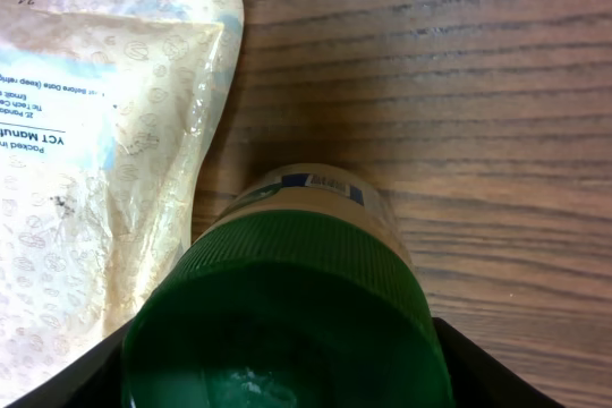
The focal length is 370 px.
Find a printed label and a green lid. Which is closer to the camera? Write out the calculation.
Printed label: at (25, 107), depth ≈ 11.3 cm
Green lid: at (282, 322), depth ≈ 6.2 cm
Depths: 6.2 < 11.3
Answer: green lid
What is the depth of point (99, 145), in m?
0.118
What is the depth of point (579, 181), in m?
0.130
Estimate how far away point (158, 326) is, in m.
0.065
